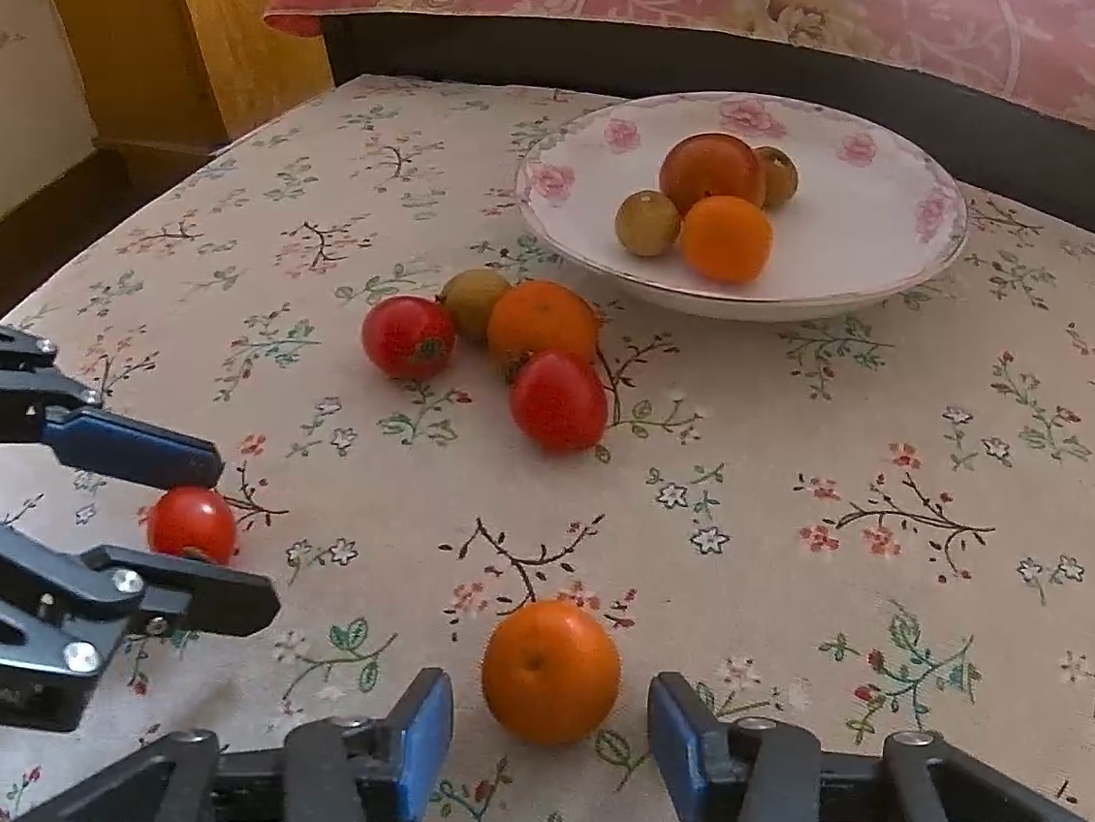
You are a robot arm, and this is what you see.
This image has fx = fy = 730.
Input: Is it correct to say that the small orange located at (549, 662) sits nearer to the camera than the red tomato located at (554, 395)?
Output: yes
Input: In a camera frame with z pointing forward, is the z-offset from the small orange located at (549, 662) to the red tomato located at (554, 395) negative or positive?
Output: positive
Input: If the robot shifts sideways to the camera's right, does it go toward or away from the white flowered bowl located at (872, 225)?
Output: toward
